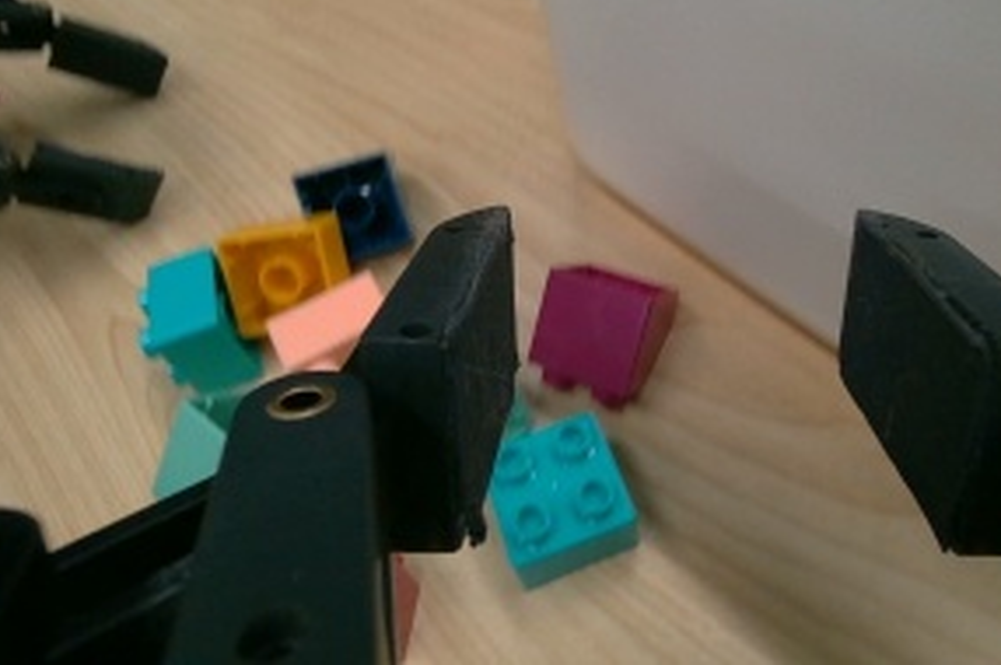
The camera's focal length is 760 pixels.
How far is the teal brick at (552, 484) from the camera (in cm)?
18.5
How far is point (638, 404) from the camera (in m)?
0.221
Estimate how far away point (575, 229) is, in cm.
26.6
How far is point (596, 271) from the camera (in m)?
0.237
